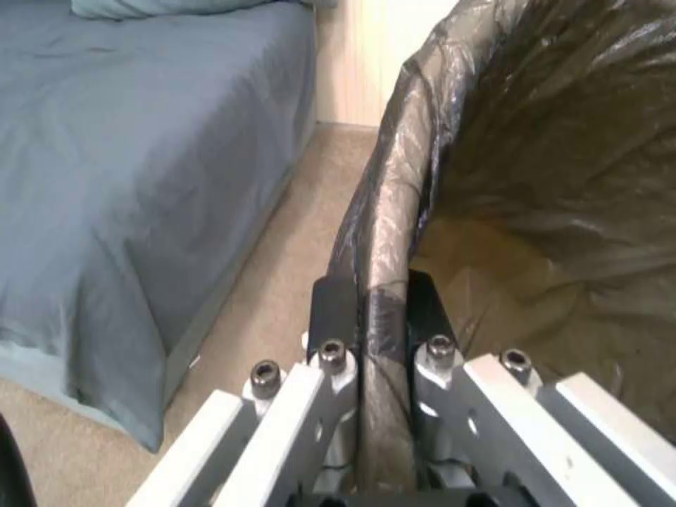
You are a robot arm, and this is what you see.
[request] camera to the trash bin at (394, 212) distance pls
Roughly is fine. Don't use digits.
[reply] One hundred thirteen millimetres.
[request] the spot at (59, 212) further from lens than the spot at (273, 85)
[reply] No.
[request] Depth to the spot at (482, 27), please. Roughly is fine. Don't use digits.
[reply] One hundred thirty-three millimetres.
